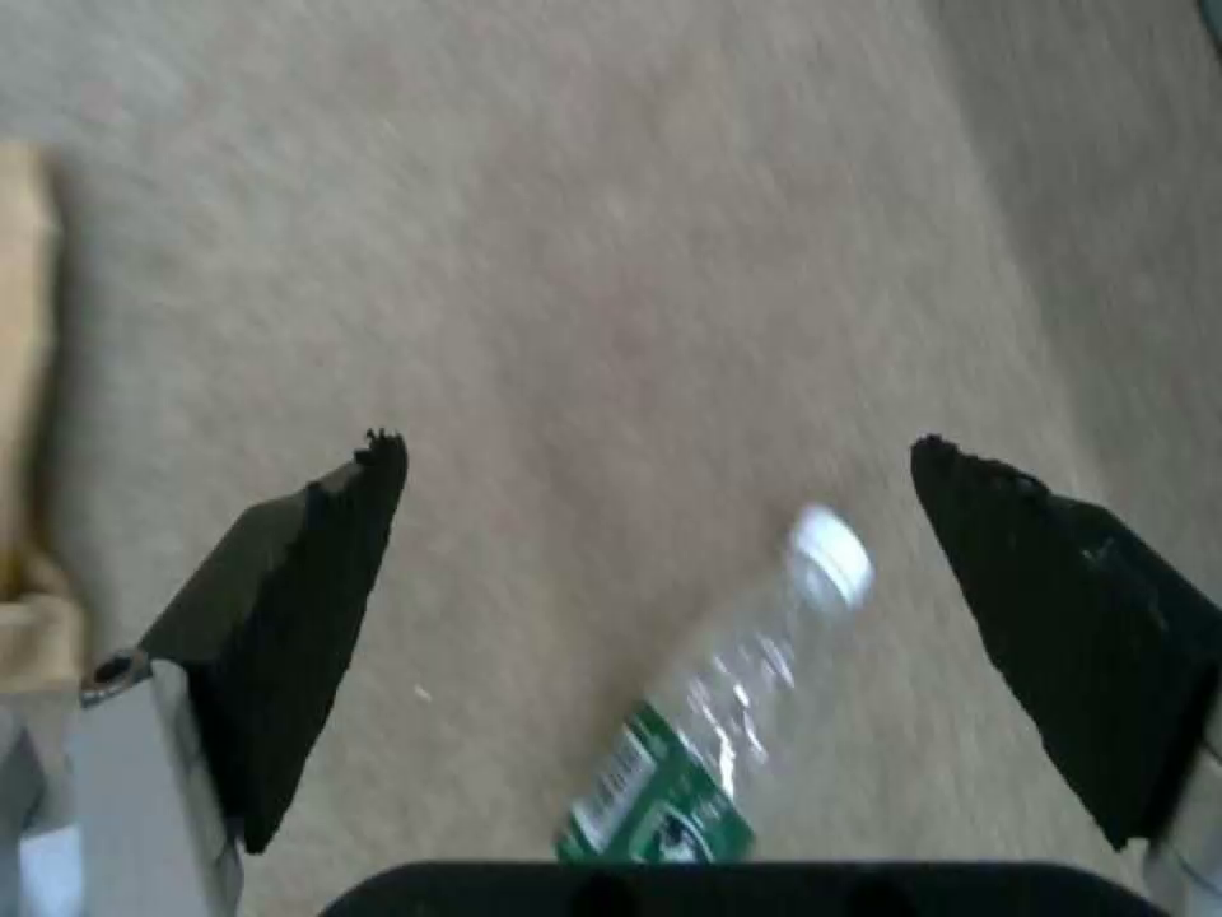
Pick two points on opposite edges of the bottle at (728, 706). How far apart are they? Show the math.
Actual size ≈ 5.9 cm
Edge pixels: (669, 668), (787, 744)
Apparent size = √((787 − 669)² + (744 − 668)²) = 140 px
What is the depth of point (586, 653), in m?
0.276
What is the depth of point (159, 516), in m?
0.281
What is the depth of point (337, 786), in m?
0.273
